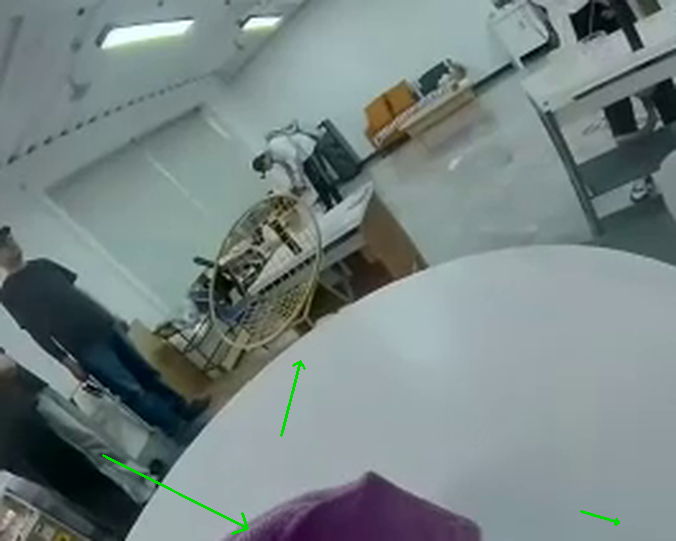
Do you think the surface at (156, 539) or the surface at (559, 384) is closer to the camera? Measured from the camera, the closer of the surface at (156, 539) and the surface at (559, 384) is the surface at (559, 384).
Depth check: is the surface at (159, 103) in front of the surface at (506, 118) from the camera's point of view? no
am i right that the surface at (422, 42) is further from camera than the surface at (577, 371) yes
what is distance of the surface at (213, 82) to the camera The range from the camera to the surface at (213, 82) is 5.47 meters.
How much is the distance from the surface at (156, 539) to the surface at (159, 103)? The distance separating the surface at (156, 539) and the surface at (159, 103) is roughly 5.65 meters.
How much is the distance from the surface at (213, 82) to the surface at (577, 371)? As the crow flies, the surface at (213, 82) to the surface at (577, 371) is 6.28 meters.
